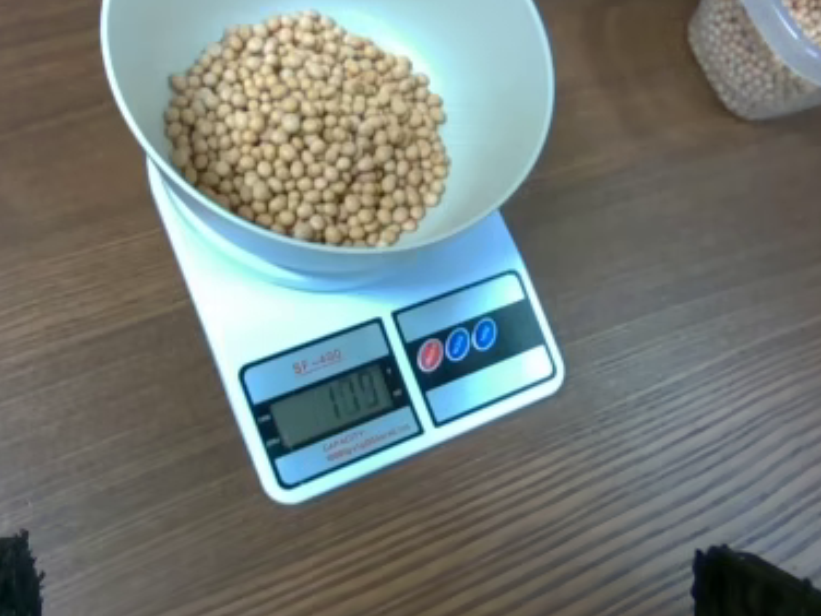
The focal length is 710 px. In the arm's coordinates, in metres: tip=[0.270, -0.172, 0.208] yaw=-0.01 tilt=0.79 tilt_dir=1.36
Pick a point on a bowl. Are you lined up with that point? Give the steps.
Bowl: at (514, 46)
Where the gripper would land if it went straight down: (280, 564)
Error right in the image ≈ 0.080 m
Error up in the image ≈ 0.205 m
Image right, in the arm's axes = (cos(yaw), sin(yaw)) = (cos(-0.01), sin(-0.01)) = (1.000, -0.010)
Image up, in the arm's axes = (-sin(yaw), cos(yaw)) = (0.010, 1.000)
Move = error right × image right + error up × image up = 0.080 × (1.000, -0.010) + 0.205 × (0.010, 1.000) = (0.082, 0.204) m
New position = tip + move = (0.270, -0.172) + (0.082, 0.204) = (0.352, 0.032) m
Distance to move = √(0.082² + 0.204²) = 0.220 m
Lined up (within 0.02 m)? 0.220 ≥ 0.02, so no
